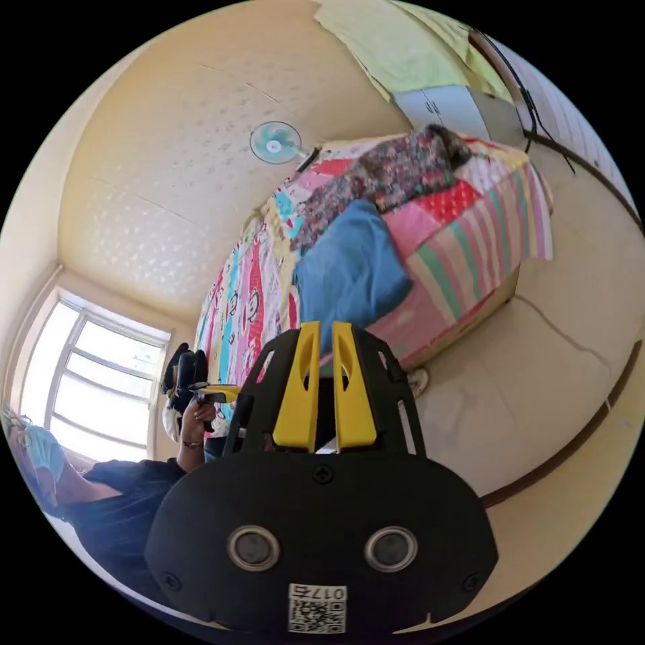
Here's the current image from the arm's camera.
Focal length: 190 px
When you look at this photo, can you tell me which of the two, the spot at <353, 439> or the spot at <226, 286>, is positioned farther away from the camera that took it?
the spot at <226, 286>
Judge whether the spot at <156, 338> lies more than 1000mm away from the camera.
yep
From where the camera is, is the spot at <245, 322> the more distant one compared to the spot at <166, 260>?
nope
